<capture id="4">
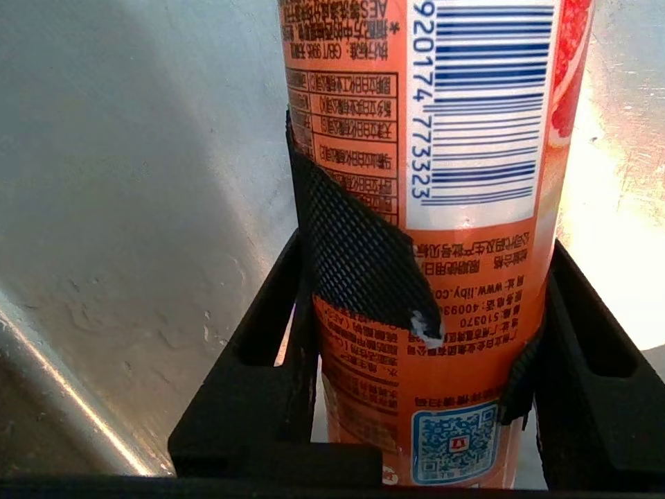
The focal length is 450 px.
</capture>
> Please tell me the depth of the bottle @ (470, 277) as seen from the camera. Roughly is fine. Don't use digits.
Eight centimetres.
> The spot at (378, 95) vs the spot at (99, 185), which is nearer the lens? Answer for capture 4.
The spot at (378, 95).
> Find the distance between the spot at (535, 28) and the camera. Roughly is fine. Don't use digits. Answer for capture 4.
Six centimetres.
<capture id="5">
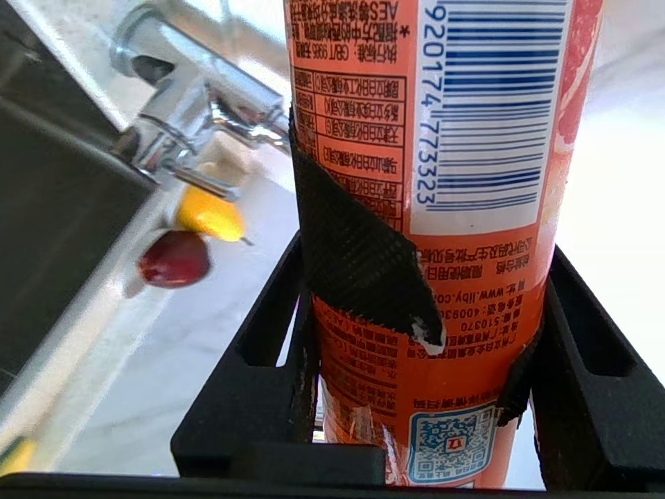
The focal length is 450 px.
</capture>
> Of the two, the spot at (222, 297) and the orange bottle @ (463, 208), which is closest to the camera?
The orange bottle @ (463, 208).
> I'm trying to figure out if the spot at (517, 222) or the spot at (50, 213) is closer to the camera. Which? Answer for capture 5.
The spot at (517, 222).
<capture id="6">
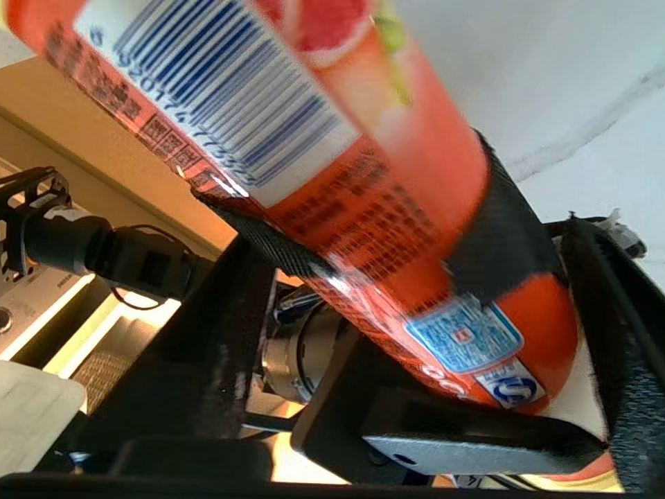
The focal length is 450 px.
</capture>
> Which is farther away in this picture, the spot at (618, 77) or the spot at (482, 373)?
The spot at (618, 77).
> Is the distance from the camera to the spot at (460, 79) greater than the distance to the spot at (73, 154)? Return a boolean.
False
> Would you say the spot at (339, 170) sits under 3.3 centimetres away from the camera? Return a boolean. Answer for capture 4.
False
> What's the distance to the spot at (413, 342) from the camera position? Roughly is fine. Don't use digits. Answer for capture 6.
Ten centimetres.
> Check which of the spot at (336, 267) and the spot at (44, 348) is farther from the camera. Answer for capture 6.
The spot at (44, 348).
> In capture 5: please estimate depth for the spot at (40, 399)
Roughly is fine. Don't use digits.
Sixty-two centimetres.
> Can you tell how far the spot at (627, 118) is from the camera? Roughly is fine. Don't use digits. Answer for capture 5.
Twenty-five centimetres.
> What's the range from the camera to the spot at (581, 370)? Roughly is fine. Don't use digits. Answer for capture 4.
Eight centimetres.
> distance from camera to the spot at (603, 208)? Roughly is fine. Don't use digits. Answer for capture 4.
Twelve centimetres.
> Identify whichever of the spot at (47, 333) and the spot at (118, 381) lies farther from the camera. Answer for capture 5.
The spot at (118, 381).
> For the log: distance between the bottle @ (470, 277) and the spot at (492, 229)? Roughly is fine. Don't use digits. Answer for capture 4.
One centimetre.
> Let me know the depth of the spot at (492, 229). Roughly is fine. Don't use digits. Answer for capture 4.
Seven centimetres.
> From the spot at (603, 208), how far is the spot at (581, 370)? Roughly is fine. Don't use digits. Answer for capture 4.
Six centimetres.
